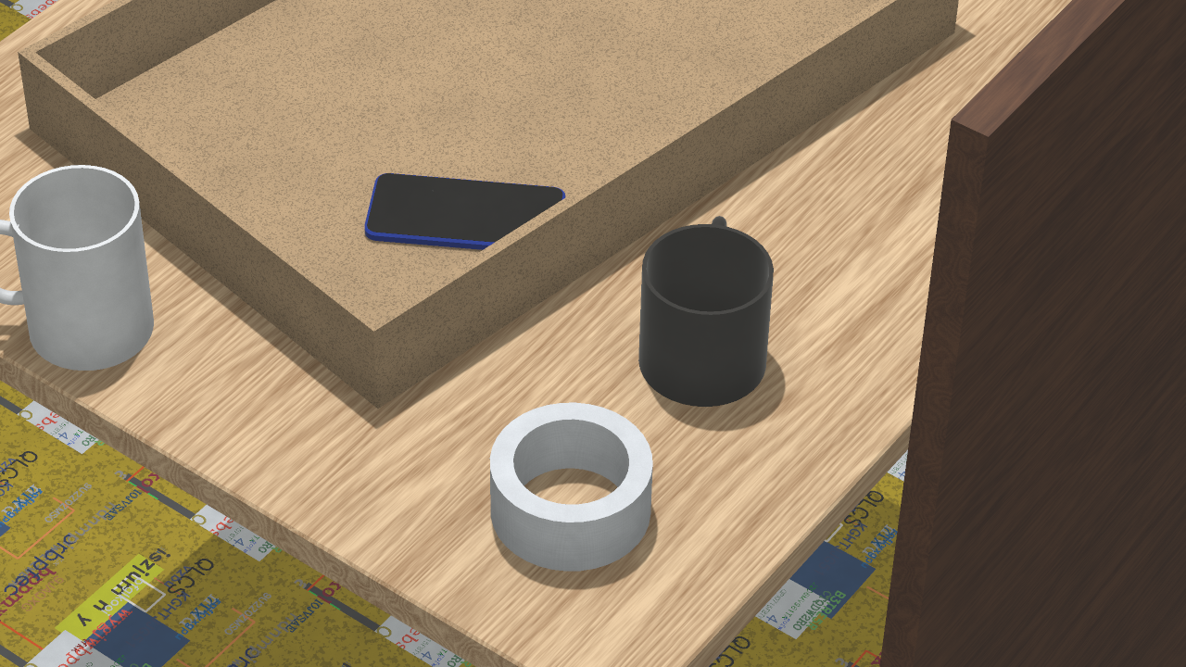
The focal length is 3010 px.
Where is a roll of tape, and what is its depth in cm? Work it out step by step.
Location: (573, 524)
Opposite edges: (571, 403), (571, 570)
Size in pixels = 570 - 403 = 167 px
Actual size ≈ 11.6 cm
Depth = focal length × actual size / size in pixels = 3010 × 11.6 / 167 = 209.1 cm
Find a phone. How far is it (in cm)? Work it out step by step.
Location: (451, 209)
Opposite edges: (369, 205), (531, 219)
Size in pixels = √((531 - 369)² + (219 - 205)²) = 163 px
Actual size ≈ 12.0 cm
Depth = focal length × actual size / size in pixels = 3010 × 12.0 / 163 = 221.6 cm
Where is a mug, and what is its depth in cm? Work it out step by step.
Location: (705, 341)
Opposite edges: (702, 406), (709, 225)
Size in pixels = √((709 - 702)² + (406 - 225)²) = 181 px
Actual size ≈ 12.5 cm
Depth = focal length × actual size / size in pixels = 3010 × 12.5 / 181 = 207.9 cm
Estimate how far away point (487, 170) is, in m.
2.237
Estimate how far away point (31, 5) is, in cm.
373.7
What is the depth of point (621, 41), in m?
2.348
